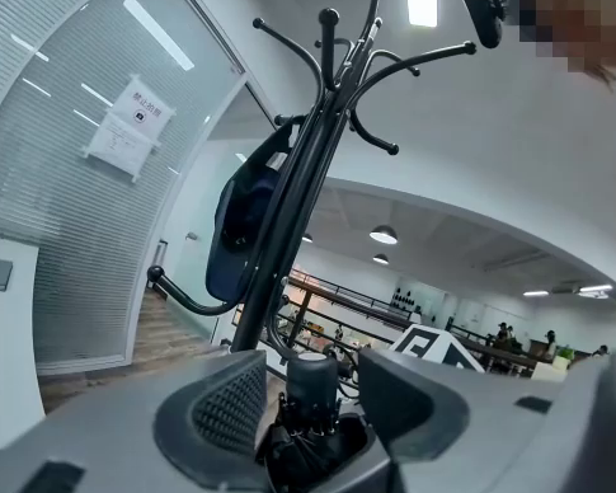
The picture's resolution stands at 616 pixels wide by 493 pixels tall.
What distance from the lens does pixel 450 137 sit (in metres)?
1.608

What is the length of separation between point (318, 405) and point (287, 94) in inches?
92.76

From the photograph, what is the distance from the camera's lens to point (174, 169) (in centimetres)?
106.2

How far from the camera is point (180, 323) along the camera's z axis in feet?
6.230

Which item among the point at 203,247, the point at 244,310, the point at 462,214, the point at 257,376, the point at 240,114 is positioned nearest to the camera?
the point at 257,376

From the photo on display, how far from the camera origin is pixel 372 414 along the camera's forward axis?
83 millimetres

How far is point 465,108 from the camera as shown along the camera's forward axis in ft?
5.083

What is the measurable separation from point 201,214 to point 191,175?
738 mm

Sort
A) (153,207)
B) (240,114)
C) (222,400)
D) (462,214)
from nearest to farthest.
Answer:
(222,400), (153,207), (462,214), (240,114)

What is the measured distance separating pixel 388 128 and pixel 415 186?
0.779 m

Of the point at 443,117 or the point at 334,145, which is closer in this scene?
the point at 334,145

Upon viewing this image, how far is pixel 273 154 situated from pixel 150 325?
221.4 centimetres

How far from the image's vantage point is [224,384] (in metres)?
0.066

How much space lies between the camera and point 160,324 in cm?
165.6

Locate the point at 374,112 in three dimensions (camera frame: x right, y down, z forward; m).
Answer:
(0.780, -1.609, 1.955)

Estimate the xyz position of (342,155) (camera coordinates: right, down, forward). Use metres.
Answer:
(0.377, -1.011, 1.992)

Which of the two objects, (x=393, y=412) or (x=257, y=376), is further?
(x=257, y=376)

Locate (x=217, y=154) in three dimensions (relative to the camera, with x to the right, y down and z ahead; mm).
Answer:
(-1244, -1282, 2369)

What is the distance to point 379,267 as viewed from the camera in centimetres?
437.7

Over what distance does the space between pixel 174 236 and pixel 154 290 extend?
2.938 ft

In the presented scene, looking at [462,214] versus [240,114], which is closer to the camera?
[462,214]

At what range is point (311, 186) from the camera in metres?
0.230

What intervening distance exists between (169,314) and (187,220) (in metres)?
1.231
